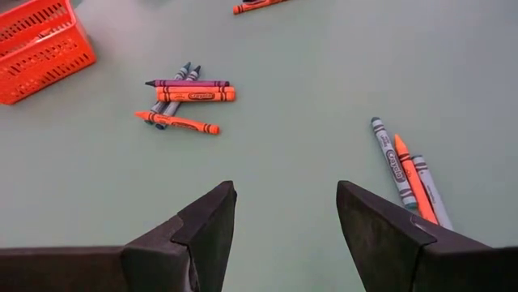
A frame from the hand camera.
* **fingertips → the orange bin seen at (45, 48) (centimeters):** 37
* **forward gap from fingertips along the gripper's axis to the orange-red crayon seen at (148, 116) (centimeters):** 17
* **the purple crayon seen at (182, 83) offset from gripper (L/R) (centimeters; count right as positive):** -10
* **the purple crayon seen at (182, 83) axial distance ahead of gripper (centimeters):** 20
* **the orange-red crayon seen at (148, 116) sideways distance from gripper (centimeters; count right as positive):** -13
